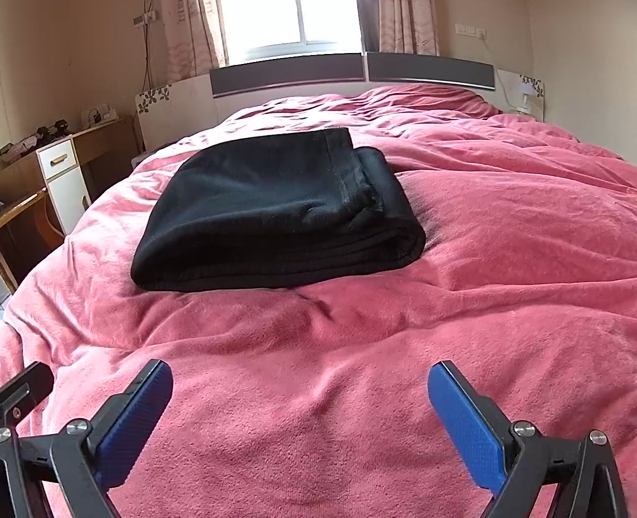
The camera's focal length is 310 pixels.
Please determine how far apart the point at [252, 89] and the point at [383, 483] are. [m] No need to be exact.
I'd say 2.01 m.
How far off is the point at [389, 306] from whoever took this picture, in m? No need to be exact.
0.25 m from the camera.
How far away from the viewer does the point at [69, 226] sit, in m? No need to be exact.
About 1.21 m.
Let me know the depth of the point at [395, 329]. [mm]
The camera is 235 mm from the point at [395, 329].
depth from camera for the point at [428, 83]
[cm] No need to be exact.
170 cm, roughly.
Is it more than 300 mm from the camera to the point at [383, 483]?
nope
